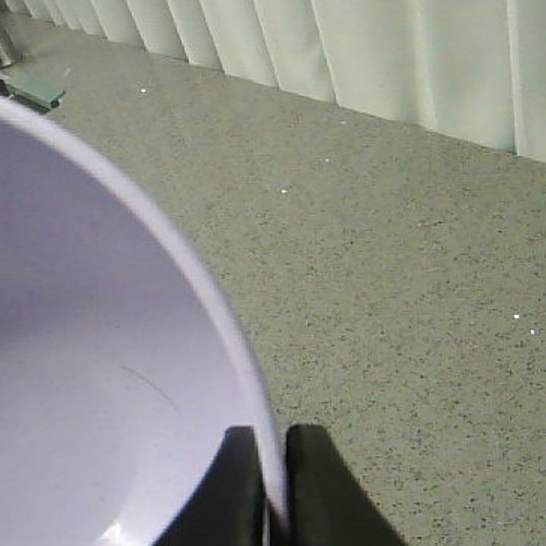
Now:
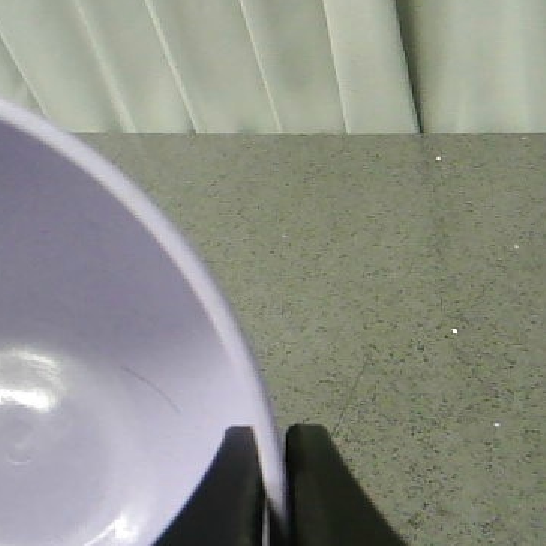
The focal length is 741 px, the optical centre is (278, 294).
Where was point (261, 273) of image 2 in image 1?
out of view
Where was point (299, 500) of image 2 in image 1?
on the gripper
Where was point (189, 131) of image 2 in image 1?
[508, 149]
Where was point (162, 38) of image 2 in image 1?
[515, 33]
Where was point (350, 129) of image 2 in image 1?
out of view
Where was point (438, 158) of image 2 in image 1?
out of view
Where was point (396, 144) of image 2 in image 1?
out of view
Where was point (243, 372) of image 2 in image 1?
moved
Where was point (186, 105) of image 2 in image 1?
[516, 120]
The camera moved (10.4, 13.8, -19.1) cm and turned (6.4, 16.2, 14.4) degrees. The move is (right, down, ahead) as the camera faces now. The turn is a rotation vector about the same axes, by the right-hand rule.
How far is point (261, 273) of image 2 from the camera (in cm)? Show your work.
Same point in image 1: out of view, so can't triangulate
Estimated depth ≈ 76.2 cm
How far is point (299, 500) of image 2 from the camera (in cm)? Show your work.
Same point in image 1: it moves with the camera, so can't triangulate
Estimated depth ≈ 9.5 cm
